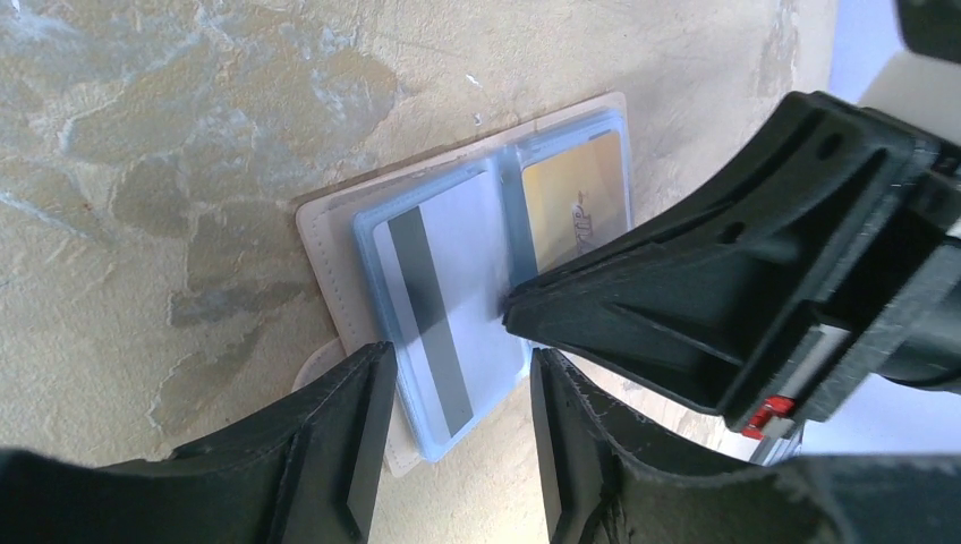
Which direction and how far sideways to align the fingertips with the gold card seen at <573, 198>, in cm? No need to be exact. Right 4 centimeters.
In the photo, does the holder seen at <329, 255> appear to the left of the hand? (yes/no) Yes.
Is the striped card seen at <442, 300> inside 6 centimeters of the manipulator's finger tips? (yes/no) Yes.
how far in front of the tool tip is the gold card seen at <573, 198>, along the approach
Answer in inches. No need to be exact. 3 inches.
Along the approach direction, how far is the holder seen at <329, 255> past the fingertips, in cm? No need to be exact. 2 centimeters.
